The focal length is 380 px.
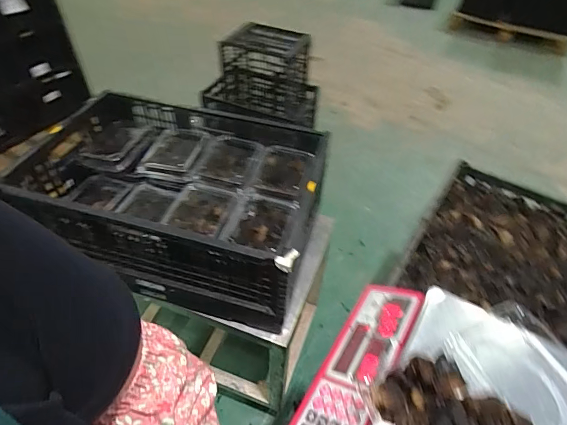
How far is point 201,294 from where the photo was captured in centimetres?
80.2

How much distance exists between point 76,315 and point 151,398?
134mm

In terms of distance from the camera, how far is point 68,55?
2.032 m

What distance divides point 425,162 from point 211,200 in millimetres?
1568

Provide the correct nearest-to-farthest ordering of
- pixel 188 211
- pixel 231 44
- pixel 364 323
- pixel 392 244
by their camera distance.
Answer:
pixel 364 323, pixel 188 211, pixel 392 244, pixel 231 44

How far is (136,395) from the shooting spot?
298 millimetres

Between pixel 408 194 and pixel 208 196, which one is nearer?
pixel 208 196

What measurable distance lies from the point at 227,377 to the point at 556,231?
3.196 ft

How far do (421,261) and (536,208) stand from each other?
358 millimetres

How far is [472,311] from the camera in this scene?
0.491 meters

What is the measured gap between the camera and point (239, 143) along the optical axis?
0.944 meters

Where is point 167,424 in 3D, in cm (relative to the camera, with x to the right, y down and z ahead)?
(-9.3, 17.1, 30.6)

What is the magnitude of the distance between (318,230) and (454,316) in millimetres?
547

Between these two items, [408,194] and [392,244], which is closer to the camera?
[392,244]

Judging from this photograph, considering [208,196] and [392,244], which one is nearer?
[208,196]

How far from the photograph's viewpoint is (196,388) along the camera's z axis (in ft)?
1.148

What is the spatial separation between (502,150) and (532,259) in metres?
1.395

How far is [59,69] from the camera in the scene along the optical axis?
196.2cm

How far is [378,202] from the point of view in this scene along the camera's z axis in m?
1.893

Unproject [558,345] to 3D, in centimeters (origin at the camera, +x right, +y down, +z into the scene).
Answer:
(34.2, 16.5, 46.7)

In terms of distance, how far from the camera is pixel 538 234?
876 millimetres

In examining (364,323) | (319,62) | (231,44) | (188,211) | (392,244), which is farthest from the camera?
(319,62)

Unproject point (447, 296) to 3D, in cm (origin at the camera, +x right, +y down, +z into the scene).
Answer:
(22.0, 11.3, 50.6)
